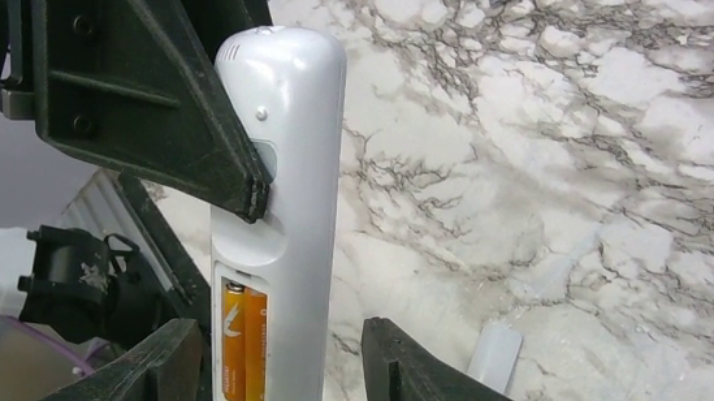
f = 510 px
- The small orange-copper cylindrical battery at (233,293), left of the hand or right of it?
- left
- Along the approach direction, how far is the small orange-copper cylindrical battery at (233,293) past the fingertips?
- around 16 millimetres
